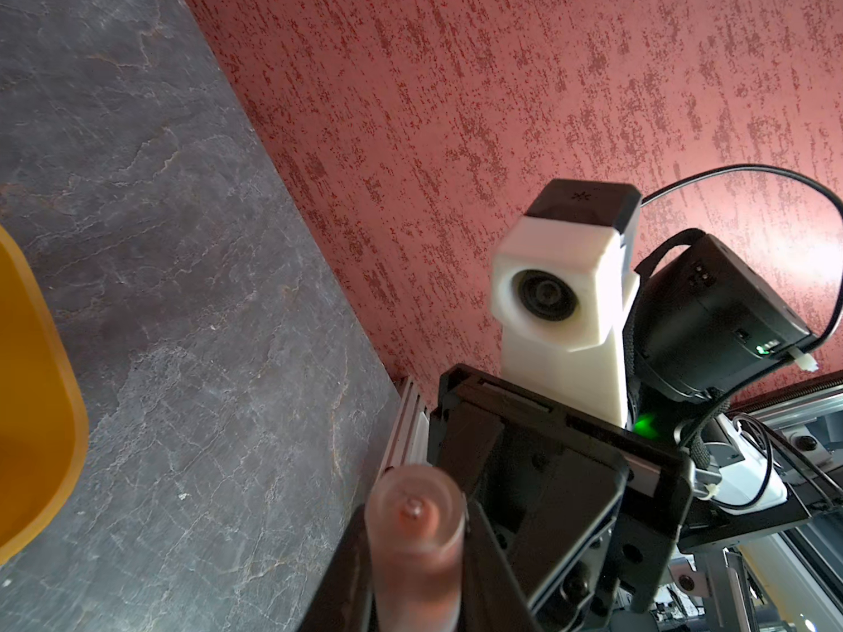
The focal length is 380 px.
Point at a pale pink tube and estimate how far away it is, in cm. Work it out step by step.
Position in the image: (415, 507)
Edge pixels: (371, 555), (461, 555)
Span in pixels = 461 - 371 = 90 px
Physical span ≈ 1.7 cm
Distance = focal length × physical span / span in pixels = 380 × 1.7 / 90 = 7.2 cm
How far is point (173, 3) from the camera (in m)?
0.492
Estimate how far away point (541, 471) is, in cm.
14.1
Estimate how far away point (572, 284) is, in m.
0.103
